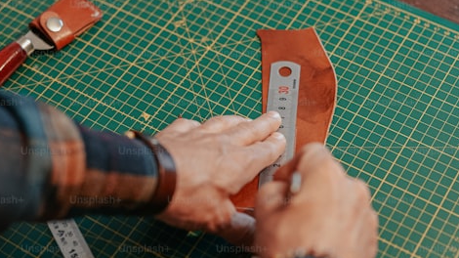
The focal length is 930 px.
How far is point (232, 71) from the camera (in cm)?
82.8
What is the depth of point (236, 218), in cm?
71.4
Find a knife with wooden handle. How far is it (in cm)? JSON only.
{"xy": [32, 41], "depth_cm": 84.5}
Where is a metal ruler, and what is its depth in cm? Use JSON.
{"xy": [288, 127], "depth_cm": 78.4}
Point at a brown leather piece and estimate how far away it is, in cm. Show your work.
Pixel: (309, 91)
Opposite edges: (250, 212), (311, 28)
Size in pixels = √((311 − 250)² + (212 − 28)²) = 194 px
Real size ≈ 16.9 cm
Depth = focal length × real size / size in pixels = 930 × 16.9 / 194 = 81.0 cm
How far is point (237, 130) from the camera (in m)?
0.744
